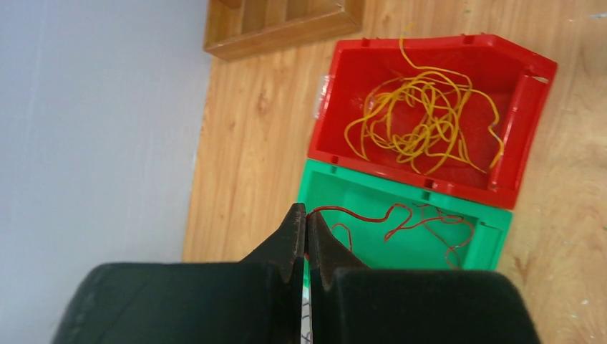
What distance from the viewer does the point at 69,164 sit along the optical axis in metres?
0.412

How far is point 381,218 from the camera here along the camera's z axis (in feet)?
1.117

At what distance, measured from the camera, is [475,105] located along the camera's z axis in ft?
0.956

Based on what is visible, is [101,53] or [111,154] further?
[111,154]

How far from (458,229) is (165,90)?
46.7 cm

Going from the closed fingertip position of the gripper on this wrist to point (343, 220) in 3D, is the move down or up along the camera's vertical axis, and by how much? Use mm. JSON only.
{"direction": "down", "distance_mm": 35}

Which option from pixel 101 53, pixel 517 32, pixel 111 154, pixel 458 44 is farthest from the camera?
pixel 111 154

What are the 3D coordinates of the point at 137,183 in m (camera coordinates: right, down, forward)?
(-0.271, 0.012, 0.486)

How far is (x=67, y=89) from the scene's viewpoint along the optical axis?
0.398 m

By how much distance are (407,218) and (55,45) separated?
47.2 cm

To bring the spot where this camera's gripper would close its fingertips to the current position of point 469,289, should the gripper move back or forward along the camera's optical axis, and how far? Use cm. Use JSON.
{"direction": "back", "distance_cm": 11.6}

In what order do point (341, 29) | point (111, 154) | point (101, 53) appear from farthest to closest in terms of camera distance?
point (111, 154) > point (101, 53) > point (341, 29)

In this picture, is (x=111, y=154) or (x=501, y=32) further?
(x=111, y=154)

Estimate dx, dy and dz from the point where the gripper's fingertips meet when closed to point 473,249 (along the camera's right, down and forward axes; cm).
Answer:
(13.3, 4.1, 9.8)

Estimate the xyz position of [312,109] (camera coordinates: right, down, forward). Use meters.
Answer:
(0.005, -0.088, 0.413)

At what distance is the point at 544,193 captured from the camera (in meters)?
0.259

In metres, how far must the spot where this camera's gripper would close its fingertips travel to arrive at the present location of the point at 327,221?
0.211

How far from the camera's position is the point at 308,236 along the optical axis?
0.107m

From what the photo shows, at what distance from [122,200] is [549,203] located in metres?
0.534

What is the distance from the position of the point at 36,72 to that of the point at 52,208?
6.79 inches

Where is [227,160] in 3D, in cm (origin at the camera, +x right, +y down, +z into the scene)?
(-13.3, -2.5, 50.7)

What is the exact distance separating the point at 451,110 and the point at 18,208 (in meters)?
0.508

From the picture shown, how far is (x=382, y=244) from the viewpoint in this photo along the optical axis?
337 millimetres

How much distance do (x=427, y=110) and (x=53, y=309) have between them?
0.541m

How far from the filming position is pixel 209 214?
52.4 cm

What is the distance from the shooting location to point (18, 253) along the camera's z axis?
383 millimetres

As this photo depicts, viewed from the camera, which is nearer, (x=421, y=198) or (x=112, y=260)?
(x=421, y=198)
